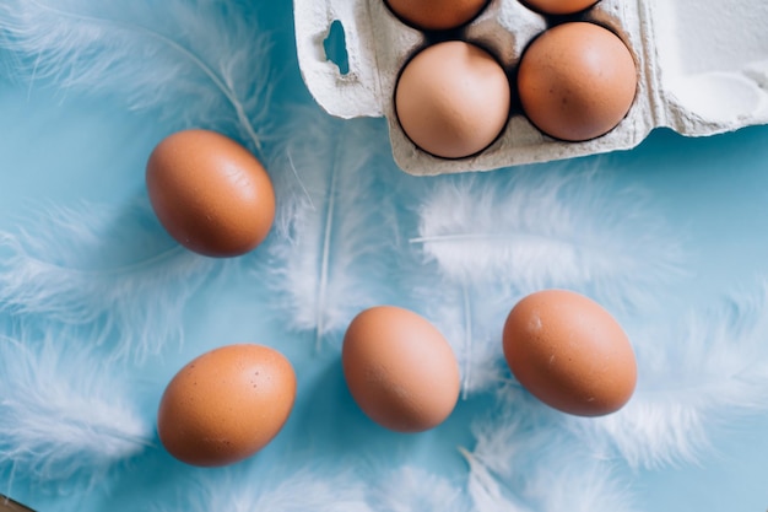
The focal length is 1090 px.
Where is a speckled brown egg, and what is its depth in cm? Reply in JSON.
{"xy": [226, 404], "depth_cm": 39.6}
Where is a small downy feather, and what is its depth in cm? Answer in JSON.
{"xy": [531, 252], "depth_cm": 44.4}
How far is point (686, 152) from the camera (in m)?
0.445
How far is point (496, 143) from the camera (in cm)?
42.1
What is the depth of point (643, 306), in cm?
44.5
